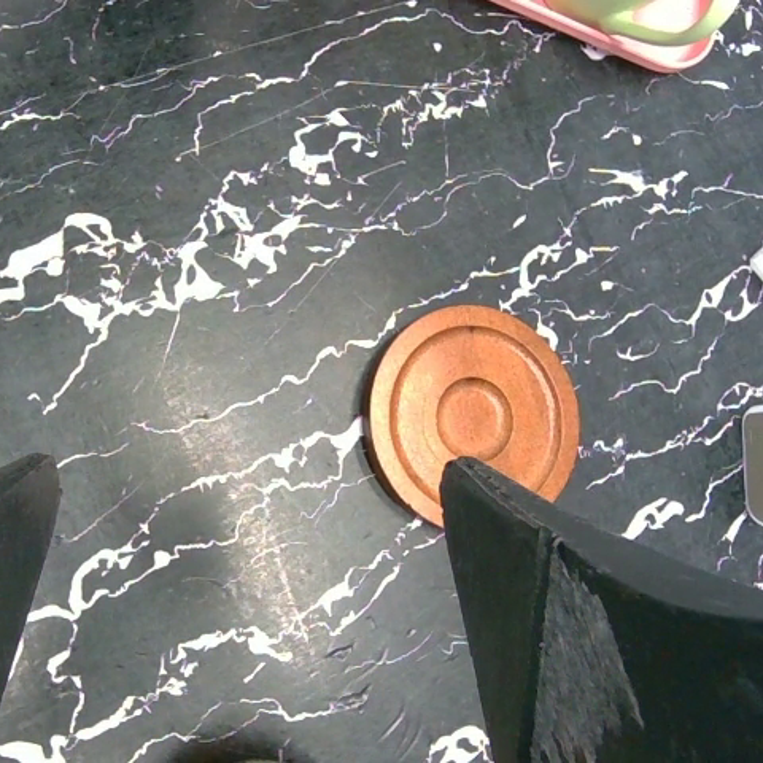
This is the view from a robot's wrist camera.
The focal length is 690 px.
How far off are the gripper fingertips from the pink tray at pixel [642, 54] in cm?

~36.5 cm.

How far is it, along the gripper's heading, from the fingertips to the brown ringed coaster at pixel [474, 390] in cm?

~13.0 cm.

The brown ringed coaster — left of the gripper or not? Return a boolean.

False

